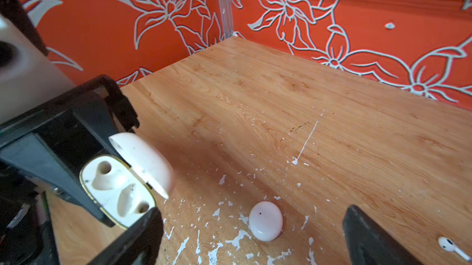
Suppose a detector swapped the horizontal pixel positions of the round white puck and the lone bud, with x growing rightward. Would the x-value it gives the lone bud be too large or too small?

too small

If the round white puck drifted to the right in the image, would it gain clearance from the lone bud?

no

